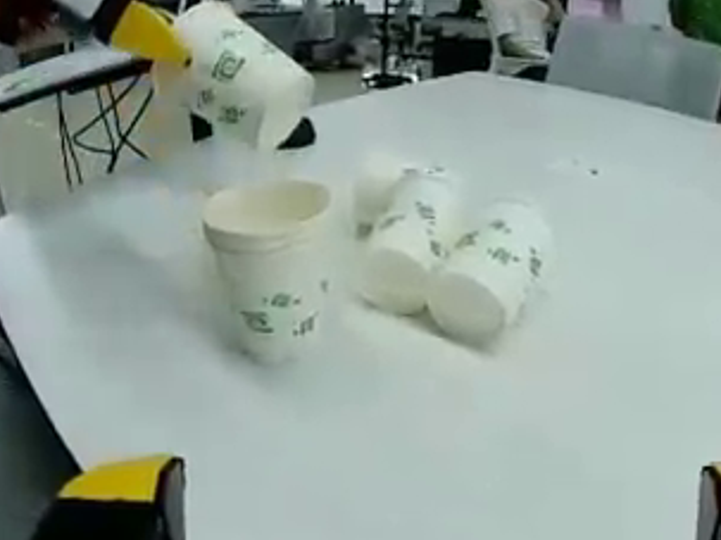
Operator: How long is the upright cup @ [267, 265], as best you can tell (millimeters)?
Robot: ~106mm.
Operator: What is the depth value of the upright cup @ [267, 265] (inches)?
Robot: ~9.6in.
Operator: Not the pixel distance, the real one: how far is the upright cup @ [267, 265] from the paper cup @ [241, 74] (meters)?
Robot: ~0.105m.
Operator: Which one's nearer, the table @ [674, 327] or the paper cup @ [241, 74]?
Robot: The paper cup.
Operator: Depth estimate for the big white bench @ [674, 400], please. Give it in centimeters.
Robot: ~26.3cm.
